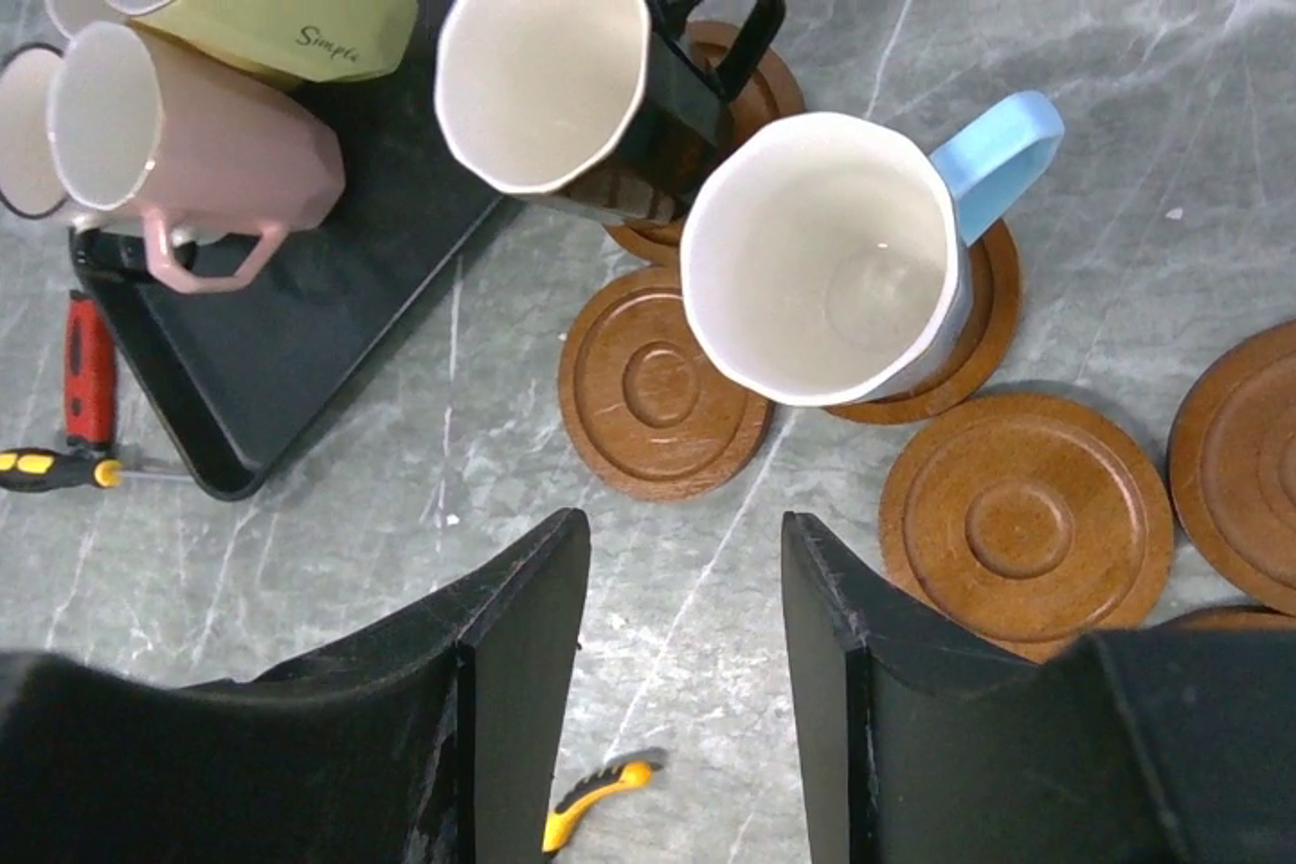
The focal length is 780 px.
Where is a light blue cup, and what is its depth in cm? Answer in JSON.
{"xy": [836, 224], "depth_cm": 28.4}
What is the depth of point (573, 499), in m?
0.40
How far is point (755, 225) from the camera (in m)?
0.25
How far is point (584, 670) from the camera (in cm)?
40.1
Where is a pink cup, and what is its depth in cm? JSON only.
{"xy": [182, 144], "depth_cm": 34.8}
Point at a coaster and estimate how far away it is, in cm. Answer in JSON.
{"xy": [1026, 512], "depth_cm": 31.2}
